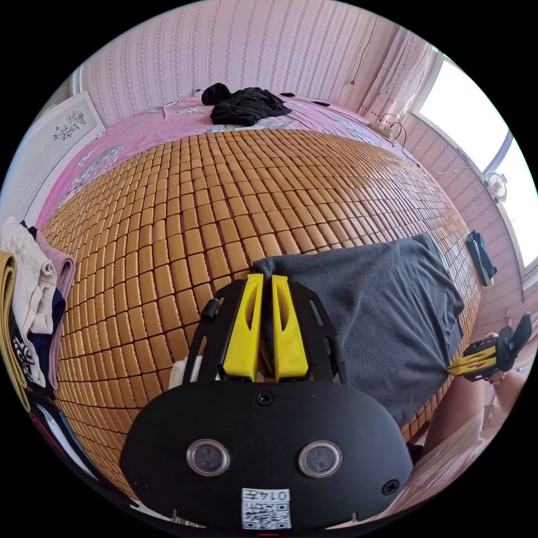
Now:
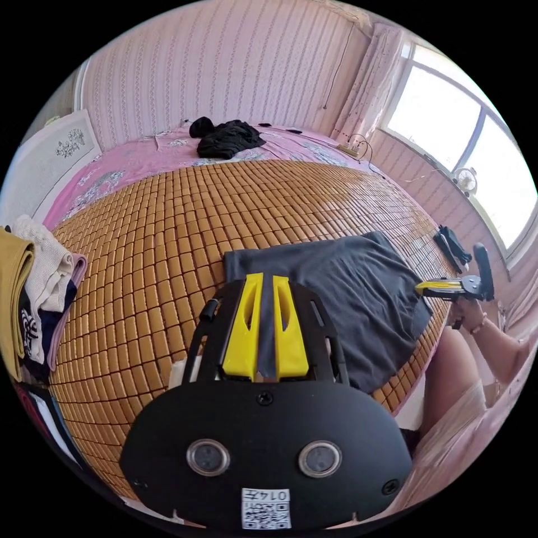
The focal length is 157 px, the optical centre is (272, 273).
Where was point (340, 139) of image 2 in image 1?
[369, 118]
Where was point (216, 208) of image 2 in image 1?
[238, 185]
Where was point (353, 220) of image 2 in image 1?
[401, 215]
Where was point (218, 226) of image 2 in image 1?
[242, 212]
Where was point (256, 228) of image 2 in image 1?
[294, 218]
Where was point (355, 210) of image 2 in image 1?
[400, 202]
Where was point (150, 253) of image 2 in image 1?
[147, 251]
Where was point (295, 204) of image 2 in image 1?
[339, 187]
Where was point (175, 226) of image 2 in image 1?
[180, 212]
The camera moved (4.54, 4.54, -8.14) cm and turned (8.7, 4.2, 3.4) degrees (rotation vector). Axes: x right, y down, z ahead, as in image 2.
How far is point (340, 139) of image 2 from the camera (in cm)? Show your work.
Match in image 1: (369, 118)
Lens distortion: too large to triangulate
Depth ≈ 138.1 cm
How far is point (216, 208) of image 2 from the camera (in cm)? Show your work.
Match in image 1: (238, 185)
Lens distortion: too large to triangulate
Depth ≈ 32.9 cm
